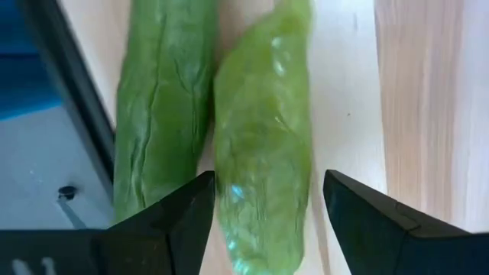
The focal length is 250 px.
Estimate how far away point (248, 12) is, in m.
0.112
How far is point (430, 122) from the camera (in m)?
0.127
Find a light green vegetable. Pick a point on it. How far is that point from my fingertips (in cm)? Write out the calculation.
Where the fingertips would meet: pixel (271, 181), depth ~ 10.9 cm
Light green vegetable: pixel (262, 137), depth ~ 9.9 cm
Forward = object depth - fingertip depth = 9.9 - 10.9 = -1.0 cm
Right of the fingertips ~ -0.5 cm
Down from the fingertips ~ -1.9 cm
Total distance = sqrt(forward**2 + right**2 + down**2) = sqrt((-1.0)**2 + (-0.5)**2 + (-1.9)**2) = 2.2 cm
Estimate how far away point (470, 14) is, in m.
0.110
